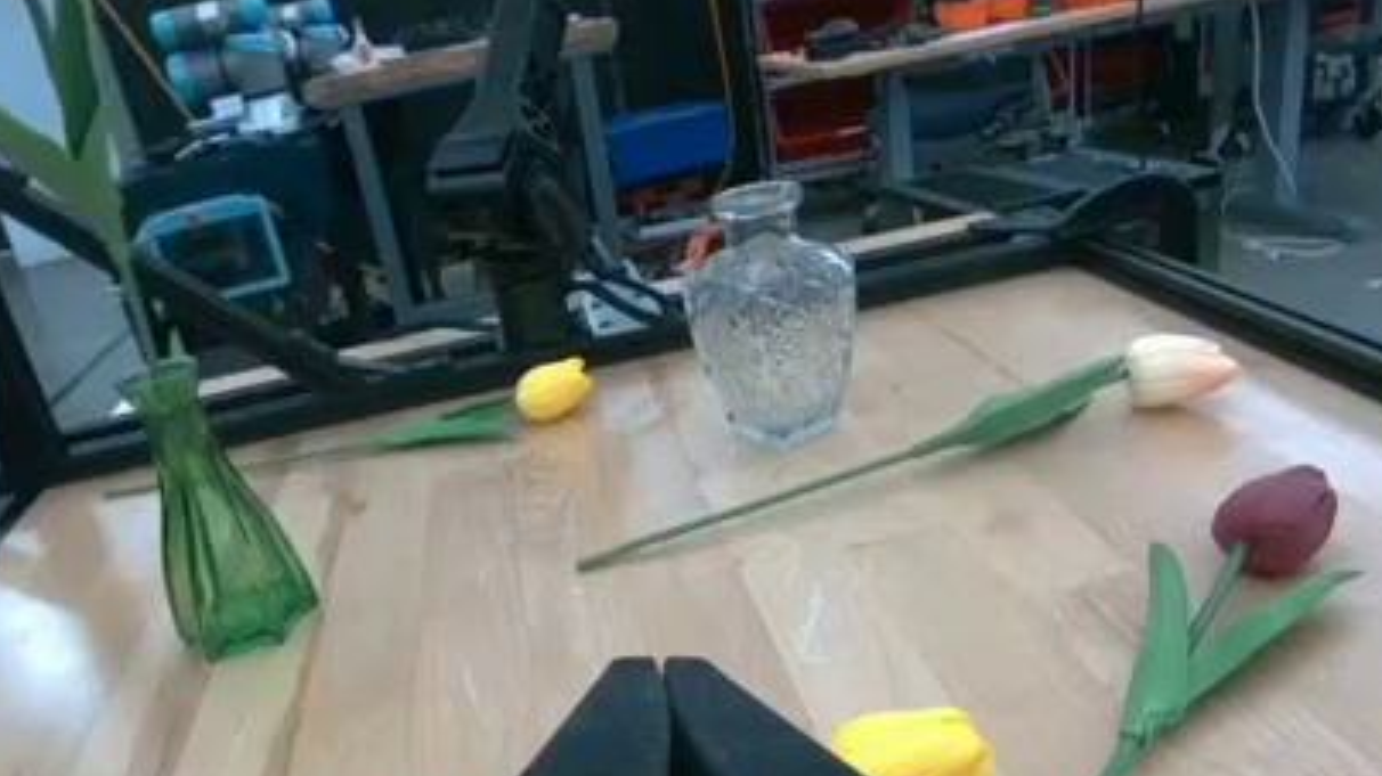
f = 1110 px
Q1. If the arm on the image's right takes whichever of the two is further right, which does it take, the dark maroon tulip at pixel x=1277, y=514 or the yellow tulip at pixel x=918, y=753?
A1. The dark maroon tulip.

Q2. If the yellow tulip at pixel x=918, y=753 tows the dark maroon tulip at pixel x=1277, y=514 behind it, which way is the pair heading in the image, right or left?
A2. Left.

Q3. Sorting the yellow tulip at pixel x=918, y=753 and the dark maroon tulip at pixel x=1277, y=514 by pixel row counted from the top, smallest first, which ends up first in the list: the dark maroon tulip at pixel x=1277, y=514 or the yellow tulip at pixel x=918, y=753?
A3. The dark maroon tulip.

